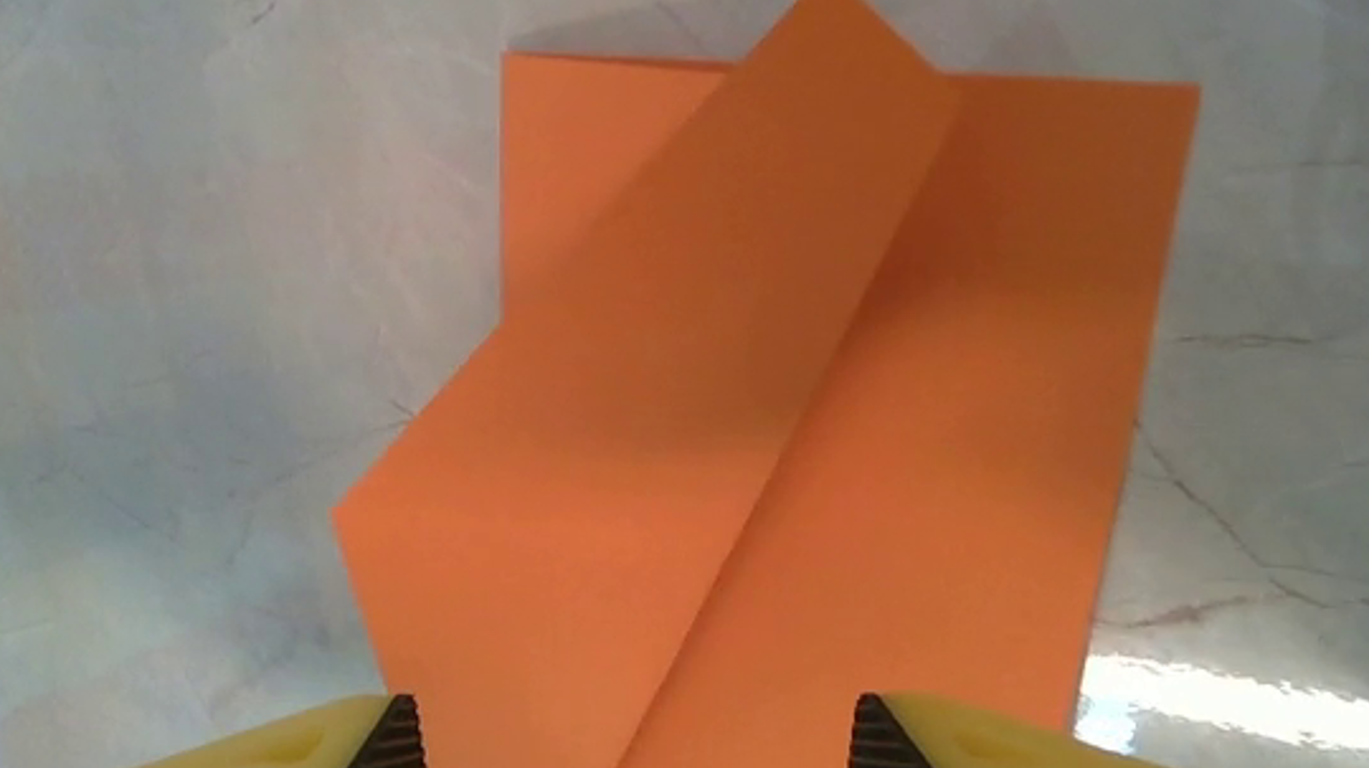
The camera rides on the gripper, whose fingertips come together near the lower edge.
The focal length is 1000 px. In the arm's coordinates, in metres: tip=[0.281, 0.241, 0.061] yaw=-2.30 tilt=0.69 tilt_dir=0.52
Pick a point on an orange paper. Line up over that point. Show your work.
Orange paper: at (893, 302)
Spot straight below the gripper: (866, 557)
Error right in the image ≈ 0.002 m
Error up in the image ≈ 0.034 m
Image right, in the arm's axes = (cos(yaw), sin(yaw)) = (cos(-2.30), sin(-2.30)) = (-0.666, -0.746)
Image up, in the arm's axes = (-sin(yaw), cos(yaw)) = (0.746, -0.666)
Move = error right * image right + error up * image up = 0.002 * (-0.666, -0.746) + 0.034 * (0.746, -0.666) = (0.024, -0.024) m
Target = tip + move = (0.281, 0.241) + (0.024, -0.024) = (0.305, 0.217) m
Distance to move = sqrt(0.024^2 + (-0.024)^2) = 0.034 m
Lined up already (within 0.02 m)? 0.034 >= 0.02, so no
